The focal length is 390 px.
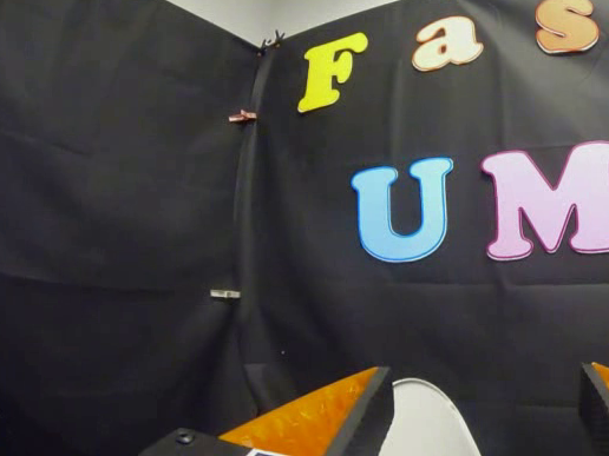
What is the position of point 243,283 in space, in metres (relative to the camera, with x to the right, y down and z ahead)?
(-0.242, 0.230, 1.455)

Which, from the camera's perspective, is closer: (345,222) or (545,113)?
(545,113)

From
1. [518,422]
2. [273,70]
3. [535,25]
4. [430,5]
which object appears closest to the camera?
[518,422]

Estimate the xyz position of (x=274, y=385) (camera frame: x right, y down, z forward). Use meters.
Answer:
(-0.169, 0.652, 1.355)

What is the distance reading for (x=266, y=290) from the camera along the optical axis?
140.0 cm

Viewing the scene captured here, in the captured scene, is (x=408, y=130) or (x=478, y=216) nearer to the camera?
(x=478, y=216)

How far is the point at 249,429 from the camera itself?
0.380 ft

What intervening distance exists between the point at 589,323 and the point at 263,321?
1084mm

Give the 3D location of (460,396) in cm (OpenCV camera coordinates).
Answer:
(37.1, 53.0, 89.5)

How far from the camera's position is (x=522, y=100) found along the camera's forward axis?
902 mm

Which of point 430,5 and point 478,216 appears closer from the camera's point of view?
point 478,216

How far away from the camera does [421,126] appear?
3.552ft

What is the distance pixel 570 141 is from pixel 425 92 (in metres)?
0.499

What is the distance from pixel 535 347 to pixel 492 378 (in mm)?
155

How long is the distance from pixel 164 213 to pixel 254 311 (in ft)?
1.670

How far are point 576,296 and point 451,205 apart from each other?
42.6cm

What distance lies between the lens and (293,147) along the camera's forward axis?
140.5 centimetres

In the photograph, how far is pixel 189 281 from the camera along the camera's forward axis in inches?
53.21

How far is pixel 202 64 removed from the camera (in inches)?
59.91

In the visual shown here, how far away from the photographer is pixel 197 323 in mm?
1344

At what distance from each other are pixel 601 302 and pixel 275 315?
3.431ft

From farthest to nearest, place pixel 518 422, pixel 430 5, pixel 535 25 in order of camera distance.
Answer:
1. pixel 430 5
2. pixel 535 25
3. pixel 518 422

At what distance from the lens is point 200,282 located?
4.522 ft
